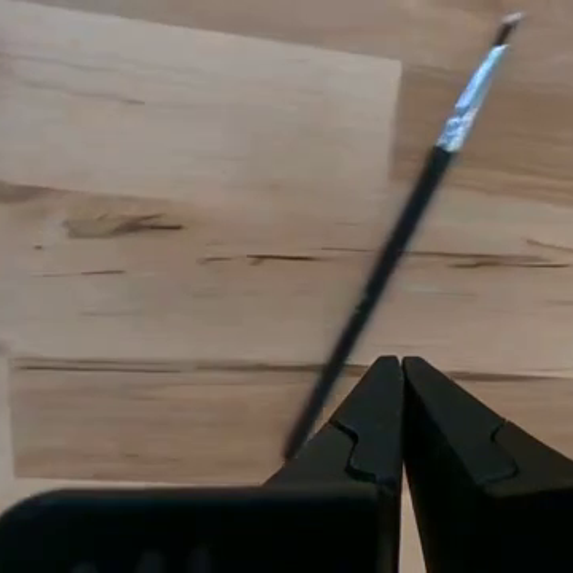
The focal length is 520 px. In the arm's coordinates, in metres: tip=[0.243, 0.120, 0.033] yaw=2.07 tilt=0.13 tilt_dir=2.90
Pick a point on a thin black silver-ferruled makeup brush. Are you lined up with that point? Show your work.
Thin black silver-ferruled makeup brush: pixel (467, 109)
Going straight down, the gripper lands at: (380, 307)
Error right in the image ≈ 0.024 m
Error up in the image ≈ 0.057 m
Image right, in the arm's axes = (cos(yaw), sin(yaw)) = (cos(2.07), sin(2.07)) = (-0.479, 0.878)
Image up, in the arm's axes = (-sin(yaw), cos(yaw)) = (-0.878, -0.479)
Move = error right * image right + error up * image up = 0.024 * (-0.479, 0.878) + 0.057 * (-0.878, -0.479) = (-0.062, -0.006) m
Goal = tip + move = (0.243, 0.120) + (-0.062, -0.006) = (0.181, 0.114) m
Distance to move = sqrt((-0.062)^2 + (-0.006)^2) = 0.062 m
Lined up (within 0.02 m)? 0.062 >= 0.02, so no
